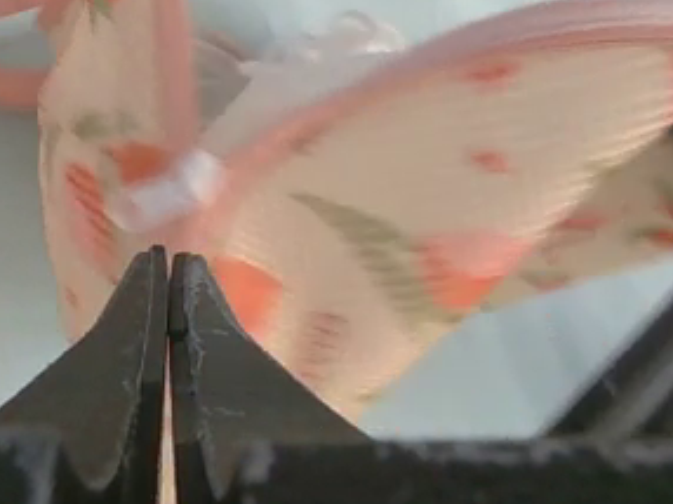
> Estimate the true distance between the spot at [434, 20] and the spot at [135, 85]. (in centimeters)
42 cm
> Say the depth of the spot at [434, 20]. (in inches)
23 in
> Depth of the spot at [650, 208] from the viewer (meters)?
0.22 m
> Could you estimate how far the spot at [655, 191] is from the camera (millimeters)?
214 mm
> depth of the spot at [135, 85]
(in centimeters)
19 cm
